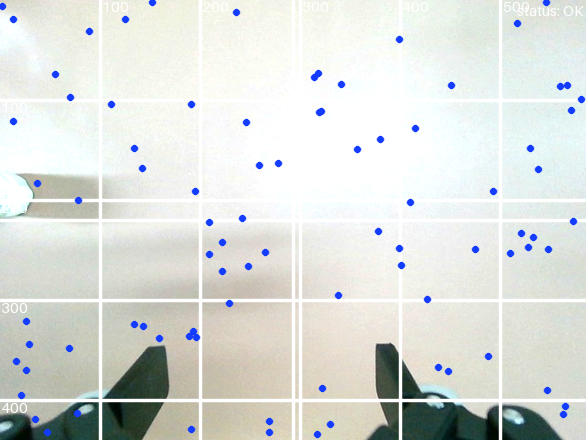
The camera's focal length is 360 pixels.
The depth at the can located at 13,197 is 0.56 m.
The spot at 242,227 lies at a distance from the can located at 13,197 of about 0.37 m.
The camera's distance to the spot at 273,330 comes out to 0.63 m.
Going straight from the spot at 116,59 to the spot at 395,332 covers 0.67 m.
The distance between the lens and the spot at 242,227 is 0.61 m.
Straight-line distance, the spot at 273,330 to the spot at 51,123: 0.52 m.
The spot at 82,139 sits 0.60 m from the camera.
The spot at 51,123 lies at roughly 0.60 m from the camera.
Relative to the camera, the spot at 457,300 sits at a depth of 0.62 m.
